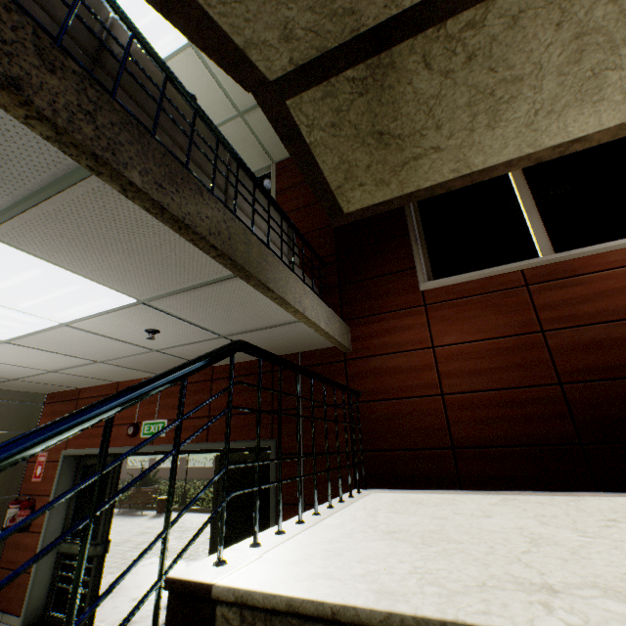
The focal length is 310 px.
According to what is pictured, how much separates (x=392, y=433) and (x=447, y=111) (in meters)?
3.22

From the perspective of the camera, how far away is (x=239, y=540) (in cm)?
380

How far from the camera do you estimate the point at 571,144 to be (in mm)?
3367

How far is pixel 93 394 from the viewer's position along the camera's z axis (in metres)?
5.45

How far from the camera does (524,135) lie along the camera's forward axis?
325 centimetres

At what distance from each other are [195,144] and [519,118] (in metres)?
3.08

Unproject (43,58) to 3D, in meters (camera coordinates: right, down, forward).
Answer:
(-0.90, -0.85, 1.04)

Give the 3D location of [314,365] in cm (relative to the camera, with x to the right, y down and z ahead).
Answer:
(2, 65, 389)

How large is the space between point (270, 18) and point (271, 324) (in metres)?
2.26

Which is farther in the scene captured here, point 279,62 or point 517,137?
point 517,137

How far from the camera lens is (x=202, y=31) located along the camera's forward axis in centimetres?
199

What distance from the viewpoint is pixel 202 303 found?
256 centimetres

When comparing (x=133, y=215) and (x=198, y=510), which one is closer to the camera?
(x=133, y=215)

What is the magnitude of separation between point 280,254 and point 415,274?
1650 millimetres

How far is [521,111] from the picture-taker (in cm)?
301

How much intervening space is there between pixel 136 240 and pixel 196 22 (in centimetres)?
140

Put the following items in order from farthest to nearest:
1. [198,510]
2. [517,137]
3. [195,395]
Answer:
[198,510], [195,395], [517,137]

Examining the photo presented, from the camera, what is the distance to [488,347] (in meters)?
3.16

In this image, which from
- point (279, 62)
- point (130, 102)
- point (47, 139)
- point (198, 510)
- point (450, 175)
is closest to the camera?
point (47, 139)

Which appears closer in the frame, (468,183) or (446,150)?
(446,150)

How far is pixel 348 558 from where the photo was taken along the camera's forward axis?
1294mm

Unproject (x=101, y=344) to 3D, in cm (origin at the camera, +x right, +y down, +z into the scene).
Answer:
(-232, 35, 343)

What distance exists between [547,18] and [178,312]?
145 inches
